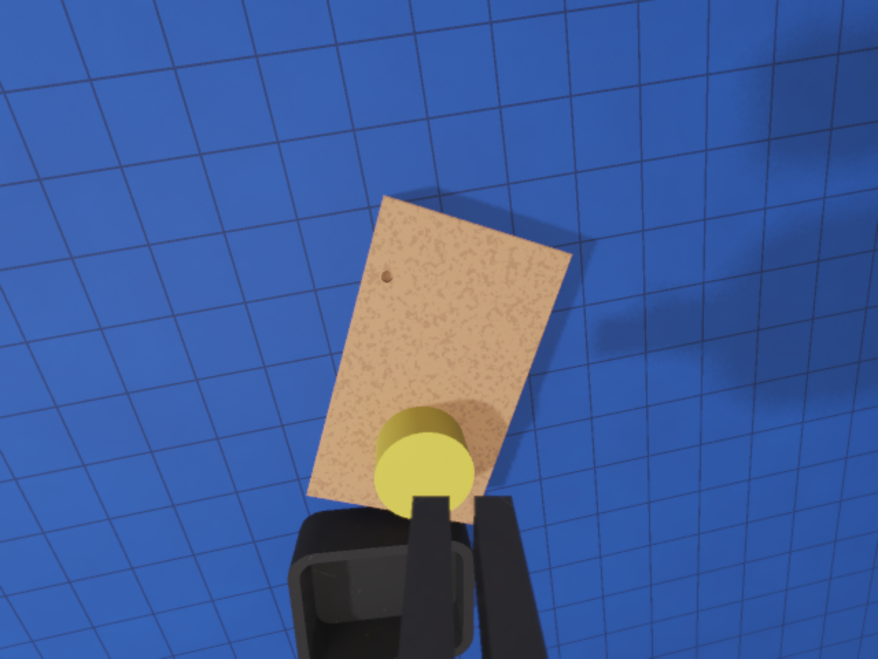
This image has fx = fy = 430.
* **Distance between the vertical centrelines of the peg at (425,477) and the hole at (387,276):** 7 cm
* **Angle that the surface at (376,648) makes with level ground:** 90 degrees
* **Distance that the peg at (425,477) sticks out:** 2 cm
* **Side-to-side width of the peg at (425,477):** 4 cm
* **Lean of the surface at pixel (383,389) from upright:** 90 degrees
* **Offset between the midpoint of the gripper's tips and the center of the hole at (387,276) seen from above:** 5 cm
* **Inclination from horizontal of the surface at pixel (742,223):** 0 degrees
